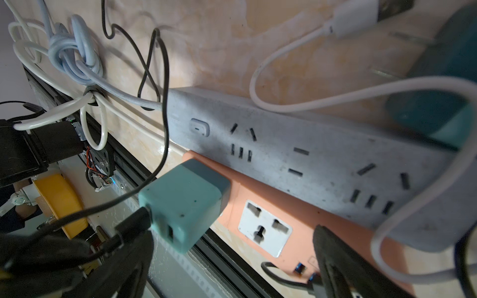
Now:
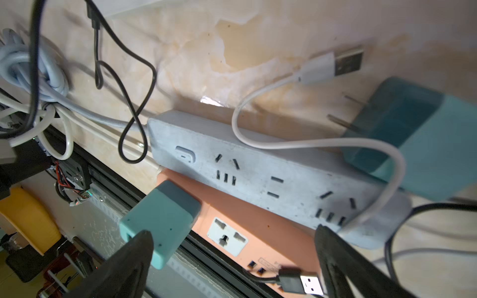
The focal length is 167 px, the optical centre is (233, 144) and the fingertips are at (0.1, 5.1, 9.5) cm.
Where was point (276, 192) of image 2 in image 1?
[299, 169]
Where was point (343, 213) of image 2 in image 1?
[390, 196]
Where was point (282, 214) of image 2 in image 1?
[306, 199]
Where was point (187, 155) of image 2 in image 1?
[201, 127]
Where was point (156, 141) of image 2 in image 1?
[172, 115]
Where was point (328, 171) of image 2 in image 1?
[369, 134]
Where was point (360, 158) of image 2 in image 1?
[418, 112]
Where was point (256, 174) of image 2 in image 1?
[276, 146]
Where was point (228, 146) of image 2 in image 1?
[245, 112]
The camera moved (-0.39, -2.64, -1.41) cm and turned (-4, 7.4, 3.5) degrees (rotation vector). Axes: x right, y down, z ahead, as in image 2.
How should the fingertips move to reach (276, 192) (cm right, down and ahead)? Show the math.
Match in image 1: (299, 169)
Lens distortion: small
Corrected for the turn = (299, 169) rotated by (4, -7.4, -3.5) degrees = (276, 153)
Disparity in y = 153 - 192 = -39 px
Pixels from centre = 153 - 144 = 9 px
Depth = (focal length * move down - pixels from centre * move ahead) / disparity = (167 * (-2.64) - 9 * (-1.41)) / (-39) = (-440.88 - (-12.69)) / (-39) = -428.19 / (-39) = 11.0 cm
Right of the camera: about 2.8 cm
Down from the camera: about 2.9 cm
Offset = (right, down, depth) - fingertips = (2.8, 2.9, 11.0) - (0.1, 5.1, 9.5) = (2.7, -2.2, 1.5) cm
Between the fingers? no
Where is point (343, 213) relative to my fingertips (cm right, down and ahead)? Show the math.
Match in image 1: (390, 196)
Lens distortion: small
Corrected for the turn = (390, 196) rotated by (4, -7.4, -3.5) degrees = (354, 171)
Disparity in y = 171 - 213 = -42 px
Pixels from centre = 171 - 144 = 27 px
Depth = (focal length * move down - pixels from centre * move ahead) / disparity = (167 * (-2.64) - 27 * (-1.41)) / (-42) = (-440.88 - (-38.07)) / (-42) = -402.81 / (-42) = 9.6 cm
Right of the camera: about 6.3 cm
Down from the camera: about 3.7 cm
Offset = (right, down, depth) - fingertips = (6.3, 3.7, 9.6) - (0.1, 5.1, 9.5) = (6.2, -1.4, 0.1) cm
Between the fingers? no
